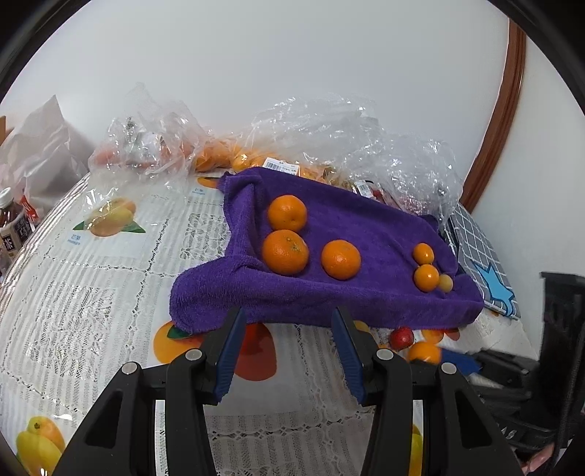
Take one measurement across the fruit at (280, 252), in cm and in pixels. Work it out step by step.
Real size ≈ 4.1 cm
Edge pixels: (261, 252), (308, 252)
Apparent size = 308 − 261 = 47 px
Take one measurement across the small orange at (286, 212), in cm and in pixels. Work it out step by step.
Real size ≈ 4.1 cm
Edge pixels: (267, 211), (306, 214)
Apparent size = √((306 − 267)² + (214 − 211)²) = 39 px
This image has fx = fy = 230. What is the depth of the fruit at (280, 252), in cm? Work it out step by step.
Distance from the camera = focal length × real size ÷ apparent size = 230 × 4.1 ÷ 47 = 20.1 cm
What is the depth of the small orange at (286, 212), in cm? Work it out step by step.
Distance from the camera = focal length × real size ÷ apparent size = 230 × 4.1 ÷ 39 = 24.2 cm
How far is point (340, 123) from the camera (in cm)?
38.1
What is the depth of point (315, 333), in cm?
17.0
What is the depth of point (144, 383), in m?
0.060
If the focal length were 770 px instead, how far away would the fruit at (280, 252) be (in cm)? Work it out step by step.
Distance from the camera = focal length × real size ÷ apparent size = 770 × 4.1 ÷ 47 = 67.2 cm
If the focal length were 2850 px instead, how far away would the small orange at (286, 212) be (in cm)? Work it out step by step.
Distance from the camera = focal length × real size ÷ apparent size = 2850 × 4.1 ÷ 39 = 299.6 cm
